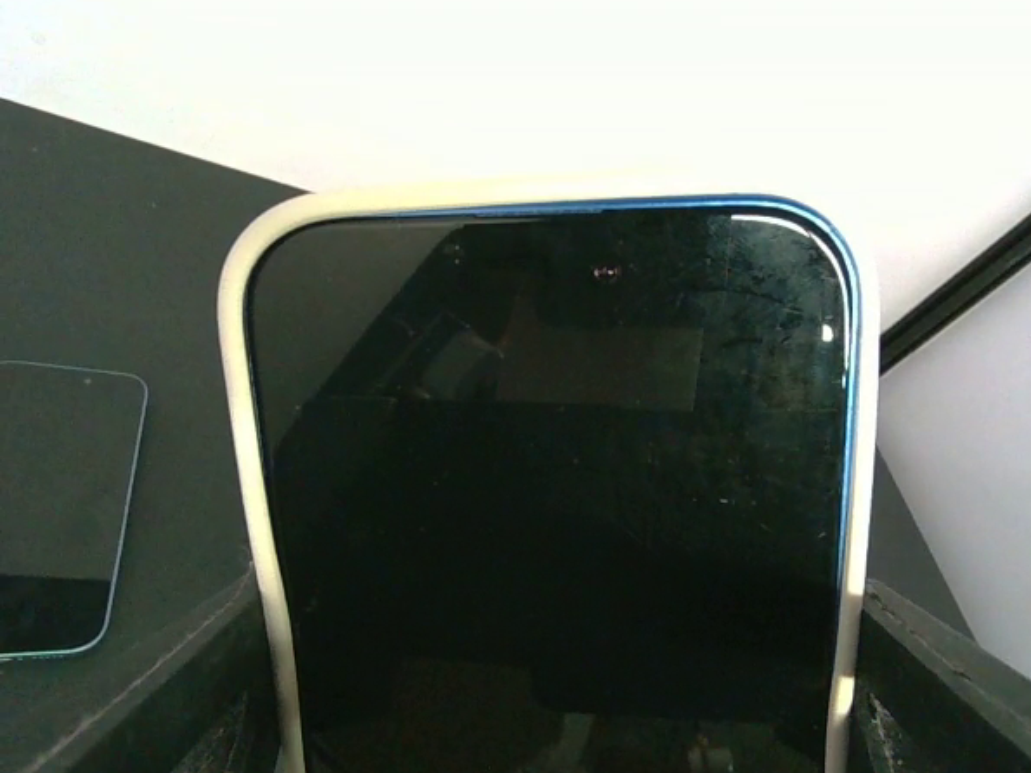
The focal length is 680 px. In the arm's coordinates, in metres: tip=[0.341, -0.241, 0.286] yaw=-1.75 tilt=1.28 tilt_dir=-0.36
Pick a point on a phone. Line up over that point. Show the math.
Phone: at (557, 441)
Going straight down, the gripper lands at: (560, 615)
Error right in the picture ≈ -0.014 m
Error up in the picture ≈ 0.011 m
Picture right, in the arm's axes = (cos(yaw), sin(yaw)) = (cos(-1.75), sin(-1.75)) = (-0.178, -0.984)
Picture up, in the arm's axes = (-sin(yaw), cos(yaw)) = (0.984, -0.178)
Move = error right · picture right + error up · picture up = -0.014 · (-0.178, -0.984) + 0.011 · (0.984, -0.178) = (0.013, 0.012) m
Target = tip + move = (0.341, -0.241) + (0.013, 0.012) = (0.354, -0.229) m
Length of the move = √(0.013² + 0.012²) = 0.018 m
Already lined up (within 0.02 m)? 0.018 < 0.02, so yes
